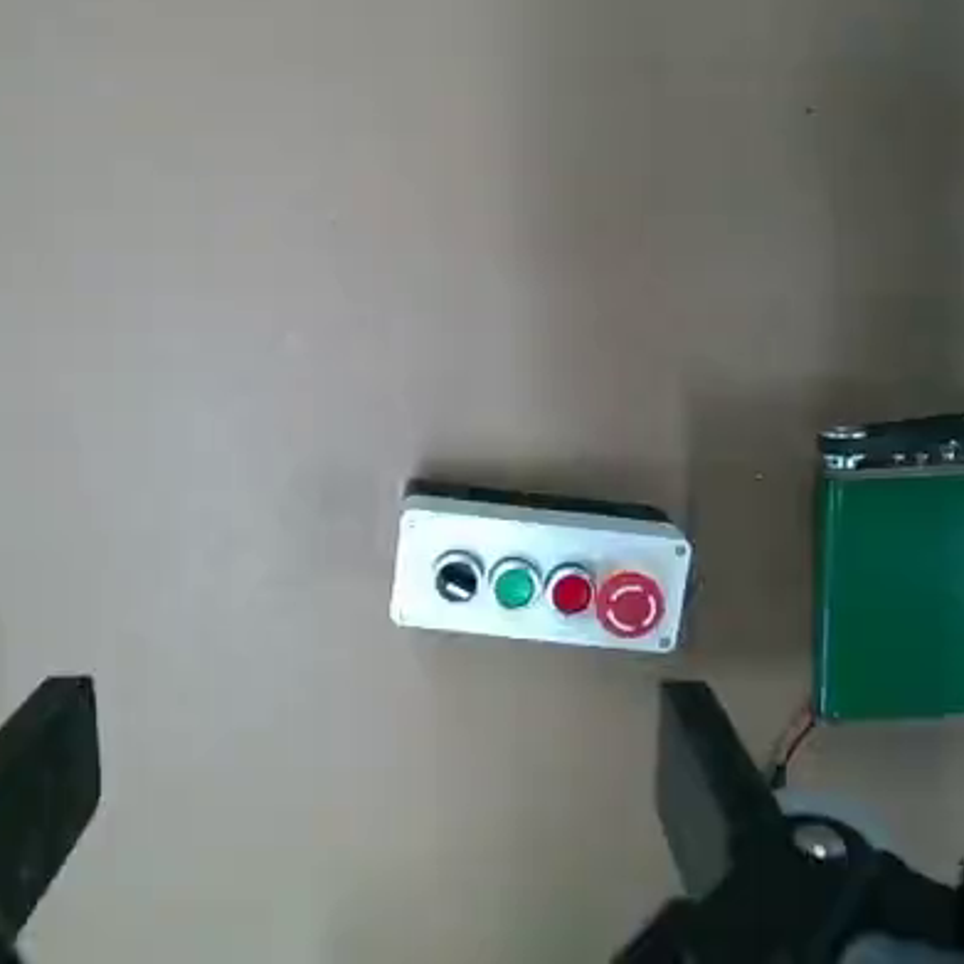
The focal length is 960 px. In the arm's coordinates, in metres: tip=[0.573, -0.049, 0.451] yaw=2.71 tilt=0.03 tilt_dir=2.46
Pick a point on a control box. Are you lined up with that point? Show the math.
Control box: at (494, 563)
Going straight down, the gripper lands at: (414, 370)
Gap right in the picture ≈ 0.046 m
Gap up in the picture ≈ -0.105 m
Picture right, in the arm's axes = (cos(yaw), sin(yaw)) = (cos(2.71), sin(2.71)) = (-0.908, 0.418)
Picture up, in the arm's axes = (-sin(yaw), cos(yaw)) = (-0.418, -0.908)
Move = gap right · picture right + gap up · picture up = 0.046 · (-0.908, 0.418) + (-0.105) · (-0.418, -0.908) = (0.002, 0.115) m
New position = tip + move = (0.573, -0.049) + (0.002, 0.115) = (0.575, 0.066) m
Distance to move = √(0.002² + 0.115²) = 0.115 m
Lined up (within 0.02 m)? 0.115 ≥ 0.02, so no
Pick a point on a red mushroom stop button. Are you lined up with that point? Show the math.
Red mushroom stop button: at (632, 605)
Going straight down, the gripper lands at: (414, 370)
Gap right in the picture ≈ 0.123 m
Gap up in the picture ≈ -0.125 m
Picture right, in the arm's axes = (cos(yaw), sin(yaw)) = (cos(2.71), sin(2.71)) = (-0.908, 0.418)
Picture up, in the arm's axes = (-sin(yaw), cos(yaw)) = (-0.418, -0.908)
Move = gap right · picture right + gap up · picture up = 0.123 · (-0.908, 0.418) + (-0.125) · (-0.418, -0.908) = (-0.059, 0.165) m
New position = tip + move = (0.573, -0.049) + (-0.059, 0.165) = (0.514, 0.116) m
Distance to move = √((-0.059)² + 0.165²) = 0.175 m
Lined up (within 0.02 m)? 0.175 ≥ 0.02, so no
